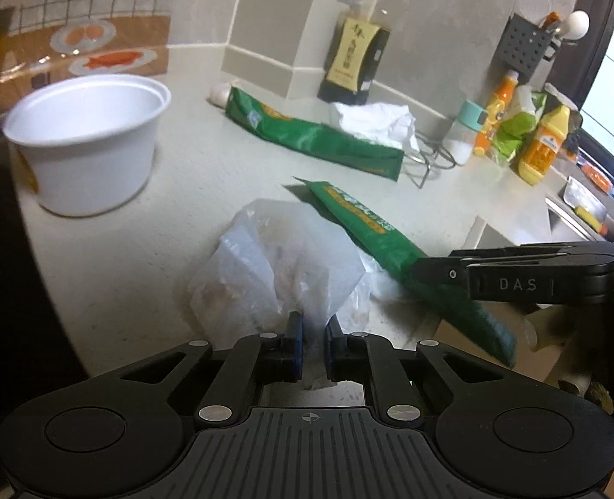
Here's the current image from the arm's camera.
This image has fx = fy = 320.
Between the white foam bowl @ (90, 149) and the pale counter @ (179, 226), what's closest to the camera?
The white foam bowl.
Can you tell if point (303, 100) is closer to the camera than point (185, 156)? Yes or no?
No.
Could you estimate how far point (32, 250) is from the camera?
~17.0 cm.
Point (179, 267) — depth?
~20.5 cm.
